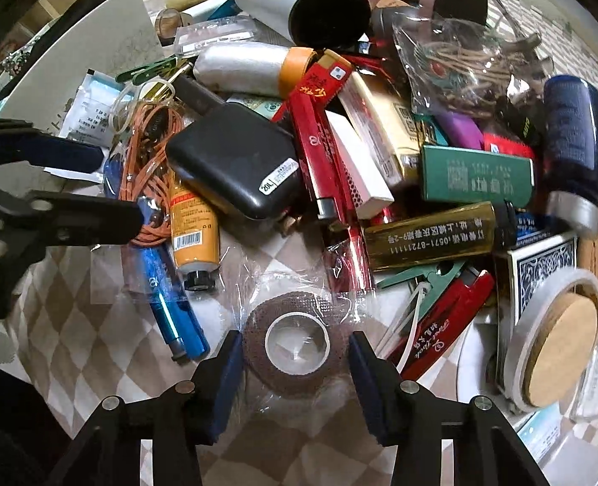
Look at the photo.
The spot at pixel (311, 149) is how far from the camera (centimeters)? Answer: 12.2
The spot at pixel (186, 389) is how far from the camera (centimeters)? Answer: 6.6
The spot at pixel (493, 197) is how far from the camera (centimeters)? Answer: 10.1
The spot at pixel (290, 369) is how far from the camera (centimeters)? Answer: 10.6
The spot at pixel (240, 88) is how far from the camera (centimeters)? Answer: 16.0
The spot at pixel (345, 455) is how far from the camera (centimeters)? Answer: 10.4
